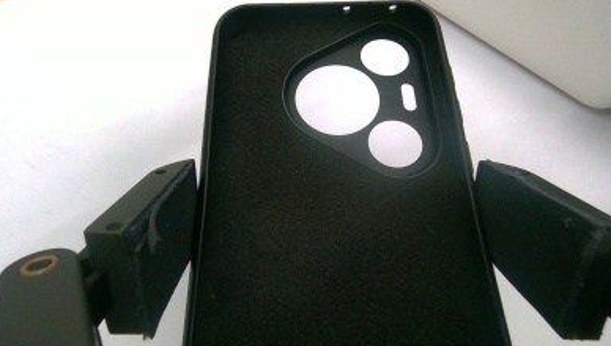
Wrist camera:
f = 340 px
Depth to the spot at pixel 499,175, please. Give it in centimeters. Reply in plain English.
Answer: The spot at pixel 499,175 sits 8.4 cm from the camera.
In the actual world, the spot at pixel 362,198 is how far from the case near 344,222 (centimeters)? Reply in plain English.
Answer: Between the spot at pixel 362,198 and the case near 344,222, the distance is 0.8 cm.
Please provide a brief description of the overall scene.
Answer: A black phone case lies with its interior facing the camera on a white surface, its camera cutouts near the top. The black jaws of a gripper are positioned on either side of it. Part of a pale object with a rounded corner is visible at the upper right.
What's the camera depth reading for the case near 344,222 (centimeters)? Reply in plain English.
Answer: From the viewpoint of this photo, the case near 344,222 is 9.0 cm away.
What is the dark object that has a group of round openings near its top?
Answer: A phone case.
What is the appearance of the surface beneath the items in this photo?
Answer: A plain, white surface.
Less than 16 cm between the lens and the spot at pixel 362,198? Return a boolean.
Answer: True
